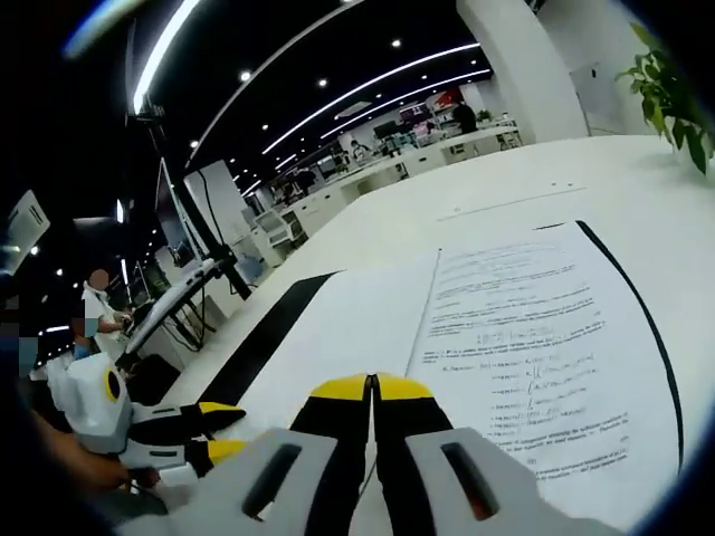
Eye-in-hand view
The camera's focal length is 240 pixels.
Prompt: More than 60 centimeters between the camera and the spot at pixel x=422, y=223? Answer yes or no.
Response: no

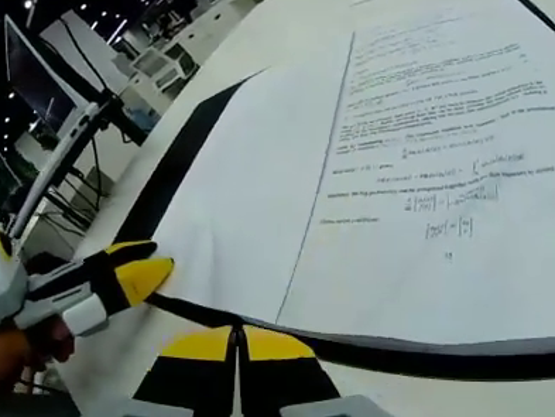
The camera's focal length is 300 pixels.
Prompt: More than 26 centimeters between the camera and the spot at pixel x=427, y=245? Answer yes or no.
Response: no

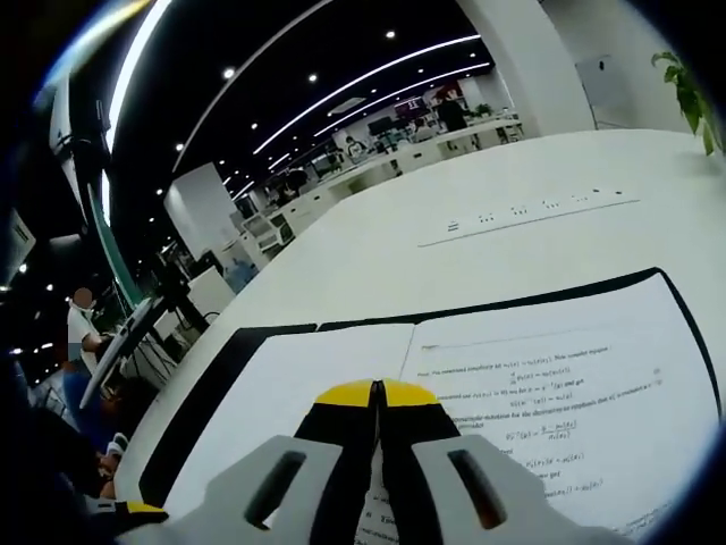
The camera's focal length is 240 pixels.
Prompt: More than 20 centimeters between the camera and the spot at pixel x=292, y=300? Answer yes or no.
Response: yes

